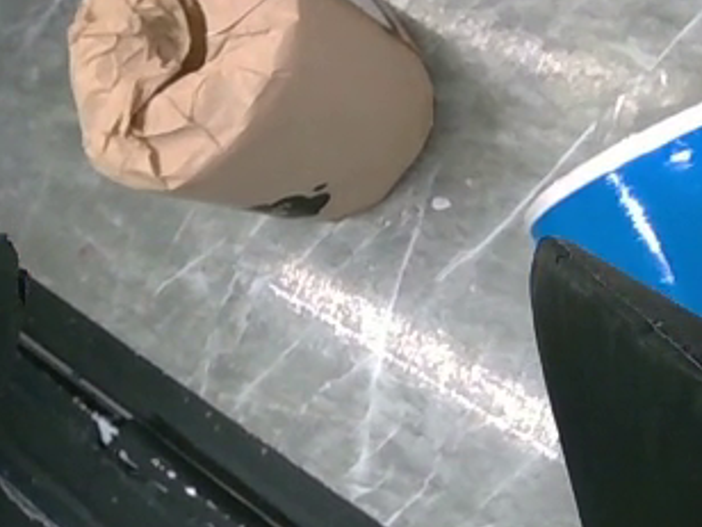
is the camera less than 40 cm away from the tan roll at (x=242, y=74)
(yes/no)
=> yes
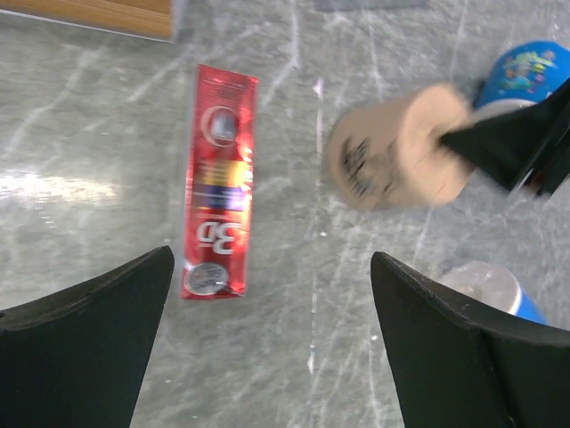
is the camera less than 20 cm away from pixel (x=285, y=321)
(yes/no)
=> no
